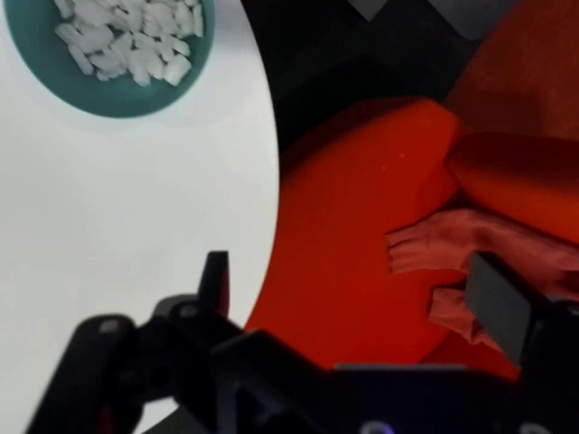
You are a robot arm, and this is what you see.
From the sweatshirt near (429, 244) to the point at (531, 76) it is 694 mm.
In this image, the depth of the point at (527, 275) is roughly 708 mm.
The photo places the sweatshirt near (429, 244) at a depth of 848 mm.
